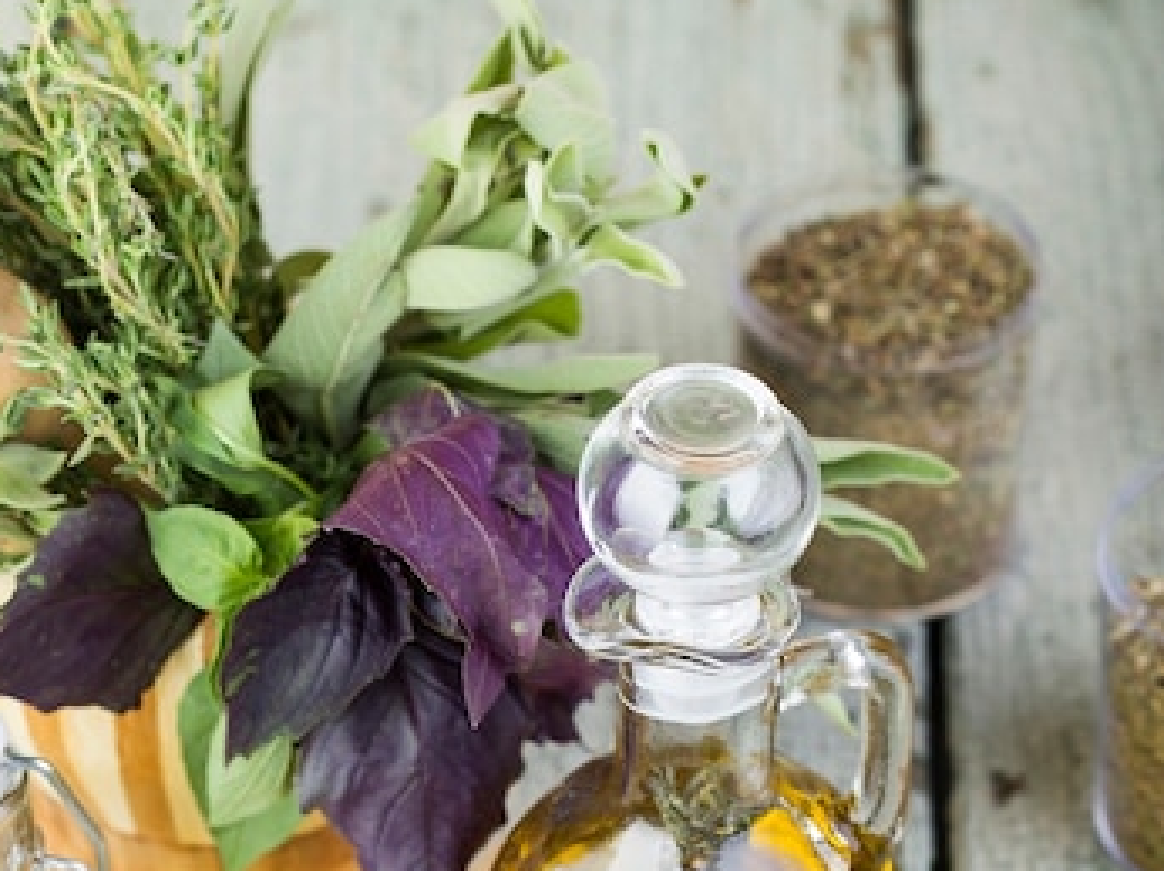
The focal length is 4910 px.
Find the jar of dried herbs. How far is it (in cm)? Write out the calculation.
Location: (899, 368)
Opposite edges: (873, 179), (936, 613)
Size in the image = sqrt((936 - 873)**2 + (613 - 179)**2) = 439 px
Real size ~ 10.2 cm
Distance = focal length * real size / size in the image = 4910 * 10.2 / 439 = 114.1 cm
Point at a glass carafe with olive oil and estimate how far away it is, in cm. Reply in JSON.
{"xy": [704, 825], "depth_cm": 92.8}
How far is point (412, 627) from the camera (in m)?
0.95
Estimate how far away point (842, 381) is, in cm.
111.2
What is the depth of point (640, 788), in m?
0.93
